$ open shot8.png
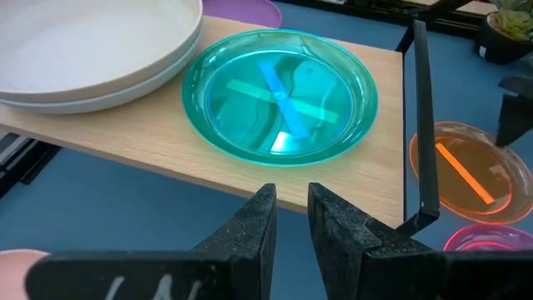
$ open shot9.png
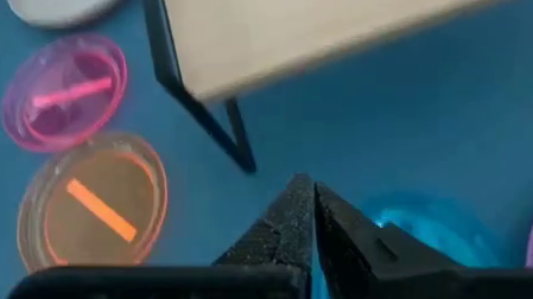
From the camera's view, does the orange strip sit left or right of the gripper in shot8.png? right
